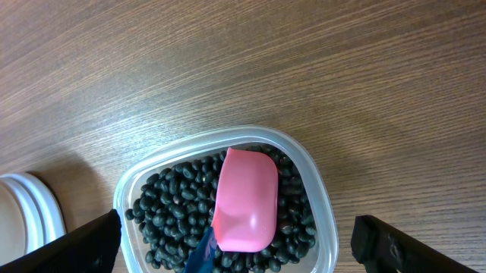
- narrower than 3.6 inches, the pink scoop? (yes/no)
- yes
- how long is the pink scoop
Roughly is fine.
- approx. 3 inches
